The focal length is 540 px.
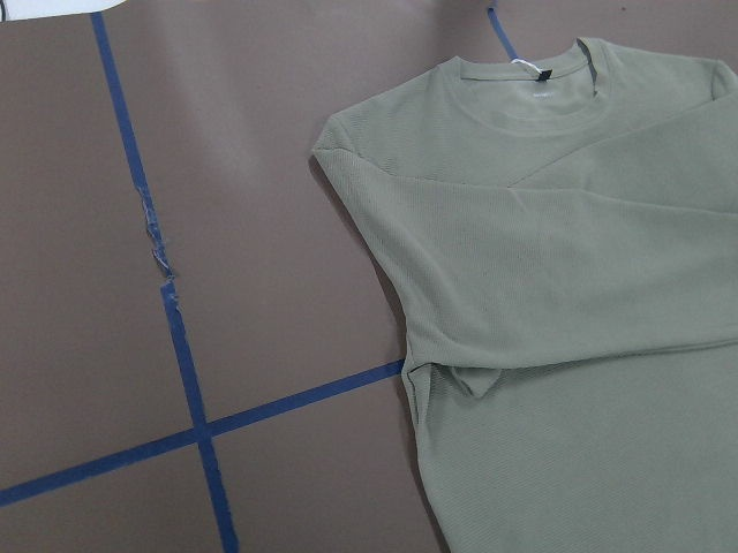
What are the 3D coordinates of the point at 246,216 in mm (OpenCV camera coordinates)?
(-101, -52, 437)

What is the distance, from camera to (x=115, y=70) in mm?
470

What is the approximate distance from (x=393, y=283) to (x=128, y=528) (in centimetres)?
25.0

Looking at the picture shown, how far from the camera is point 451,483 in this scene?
1.251 feet

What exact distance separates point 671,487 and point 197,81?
20.49 inches

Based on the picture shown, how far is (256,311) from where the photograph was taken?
40.6 centimetres

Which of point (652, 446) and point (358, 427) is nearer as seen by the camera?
point (358, 427)

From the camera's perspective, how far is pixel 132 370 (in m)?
0.373

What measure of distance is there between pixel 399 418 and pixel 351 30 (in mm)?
389

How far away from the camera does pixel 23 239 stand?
395 mm

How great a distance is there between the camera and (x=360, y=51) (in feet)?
1.757

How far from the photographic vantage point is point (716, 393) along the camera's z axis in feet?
1.489

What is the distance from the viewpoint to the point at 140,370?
37.4 cm

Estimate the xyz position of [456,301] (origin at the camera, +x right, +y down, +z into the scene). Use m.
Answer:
(0.070, 0.017, 0.433)

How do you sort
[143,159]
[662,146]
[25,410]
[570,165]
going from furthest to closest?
[662,146], [570,165], [143,159], [25,410]

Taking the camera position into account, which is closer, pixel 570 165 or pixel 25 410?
pixel 25 410

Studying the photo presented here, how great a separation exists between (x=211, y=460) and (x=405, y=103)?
0.361 metres

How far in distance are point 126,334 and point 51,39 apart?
0.288 meters

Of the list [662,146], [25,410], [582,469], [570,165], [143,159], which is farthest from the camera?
[662,146]

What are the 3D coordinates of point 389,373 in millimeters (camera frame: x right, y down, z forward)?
(15, 71, 407)

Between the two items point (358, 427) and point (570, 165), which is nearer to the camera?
point (358, 427)

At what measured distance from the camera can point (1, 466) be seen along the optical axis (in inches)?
13.19

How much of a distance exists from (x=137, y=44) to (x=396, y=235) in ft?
0.966
